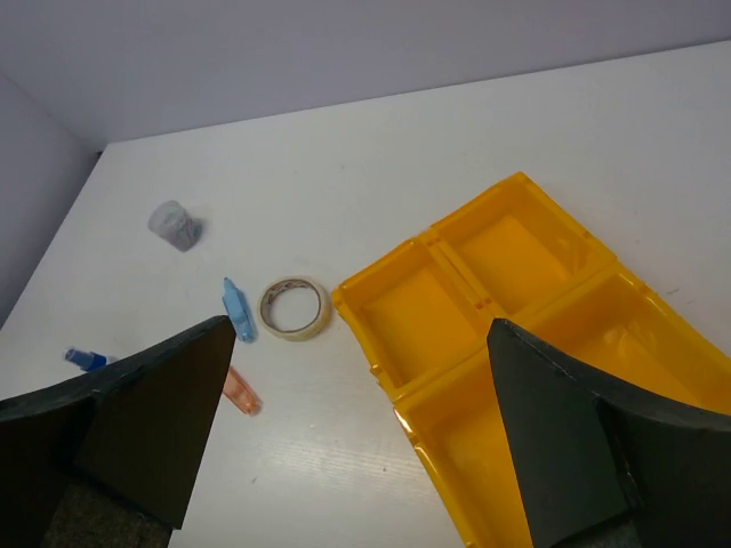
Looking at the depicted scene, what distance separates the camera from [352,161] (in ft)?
2.21

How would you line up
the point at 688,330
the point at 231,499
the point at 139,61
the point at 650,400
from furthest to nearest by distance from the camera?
1. the point at 139,61
2. the point at 231,499
3. the point at 688,330
4. the point at 650,400

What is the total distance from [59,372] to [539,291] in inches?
26.27

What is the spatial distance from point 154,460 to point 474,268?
45.2 centimetres

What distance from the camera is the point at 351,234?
23.79 inches

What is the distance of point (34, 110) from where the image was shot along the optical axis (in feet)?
2.83

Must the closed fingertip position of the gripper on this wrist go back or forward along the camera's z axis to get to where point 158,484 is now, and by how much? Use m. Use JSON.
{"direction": "back", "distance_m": 0.048}

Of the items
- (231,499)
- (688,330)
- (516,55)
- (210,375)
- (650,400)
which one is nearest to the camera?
(650,400)

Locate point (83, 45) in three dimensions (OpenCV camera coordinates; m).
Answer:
(-0.484, -0.374, 0.734)

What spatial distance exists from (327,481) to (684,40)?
710 mm

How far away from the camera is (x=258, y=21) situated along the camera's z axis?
655 mm

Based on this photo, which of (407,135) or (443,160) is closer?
(443,160)

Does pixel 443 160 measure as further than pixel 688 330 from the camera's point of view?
Yes

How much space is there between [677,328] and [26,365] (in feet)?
2.76

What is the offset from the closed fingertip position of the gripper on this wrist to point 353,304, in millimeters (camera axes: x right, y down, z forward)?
(-19, 19, 365)

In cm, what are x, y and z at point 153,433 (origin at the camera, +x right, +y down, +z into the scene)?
(-4.9, 3.6, 9.9)

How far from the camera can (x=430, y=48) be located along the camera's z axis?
0.66 m

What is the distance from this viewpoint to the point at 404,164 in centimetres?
63.8

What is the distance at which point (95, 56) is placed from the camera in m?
0.75

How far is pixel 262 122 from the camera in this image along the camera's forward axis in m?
0.80

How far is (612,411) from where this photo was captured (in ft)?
0.24

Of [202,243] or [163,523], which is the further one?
[202,243]

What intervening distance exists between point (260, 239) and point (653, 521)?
0.63 m

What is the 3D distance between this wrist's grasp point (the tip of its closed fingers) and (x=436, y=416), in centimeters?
29.8

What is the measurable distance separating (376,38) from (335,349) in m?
0.46

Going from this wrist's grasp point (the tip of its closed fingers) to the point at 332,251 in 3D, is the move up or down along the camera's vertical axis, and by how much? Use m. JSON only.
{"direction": "up", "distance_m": 0.045}

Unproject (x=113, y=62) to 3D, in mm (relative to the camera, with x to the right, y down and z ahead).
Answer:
(-448, -357, 758)
